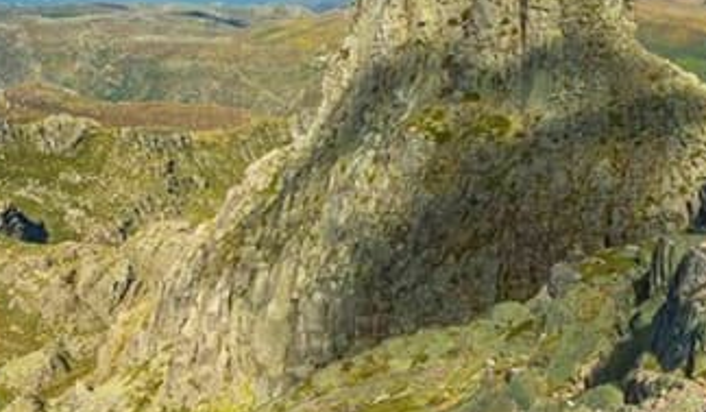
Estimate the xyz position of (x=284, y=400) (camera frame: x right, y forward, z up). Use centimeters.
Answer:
(-581, 7850, -1679)

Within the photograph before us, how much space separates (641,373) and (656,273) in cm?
1406

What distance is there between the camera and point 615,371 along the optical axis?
41.7 m

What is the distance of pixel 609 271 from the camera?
2277 inches

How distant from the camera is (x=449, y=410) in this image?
50935 mm

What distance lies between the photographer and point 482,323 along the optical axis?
63349mm

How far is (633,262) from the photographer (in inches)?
2278

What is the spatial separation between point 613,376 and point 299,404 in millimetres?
36393

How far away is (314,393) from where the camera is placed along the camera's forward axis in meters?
73.9

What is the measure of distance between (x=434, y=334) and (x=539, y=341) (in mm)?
16130

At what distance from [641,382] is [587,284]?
23064 millimetres

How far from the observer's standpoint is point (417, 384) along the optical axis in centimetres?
6108

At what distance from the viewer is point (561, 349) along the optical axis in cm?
4778

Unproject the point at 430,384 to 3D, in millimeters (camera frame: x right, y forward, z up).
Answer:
(5311, 59823, -11938)

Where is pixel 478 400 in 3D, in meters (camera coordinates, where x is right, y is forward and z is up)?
(6.61, 46.28, -10.05)

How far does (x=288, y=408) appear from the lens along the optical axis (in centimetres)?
7398
